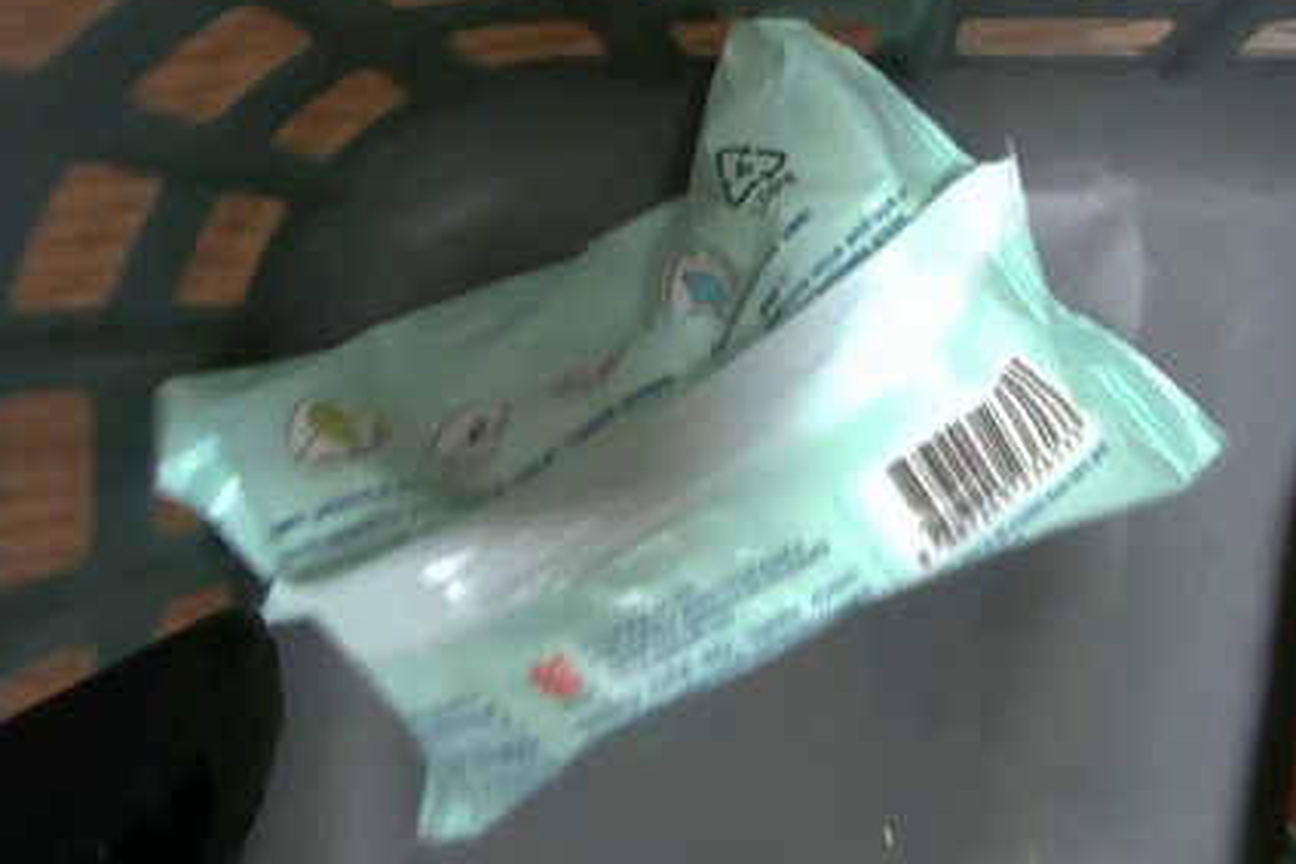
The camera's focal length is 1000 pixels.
Q: To grab the barcode from the side while staying clear of the teal packet at pixel (332,448), approach from its right or left side, camera's view?
A: Right.
Q: To keep the barcode from colliding with the teal packet at pixel (332,448), which sideways direction in the image should it not be moved, right or left?
A: Left.
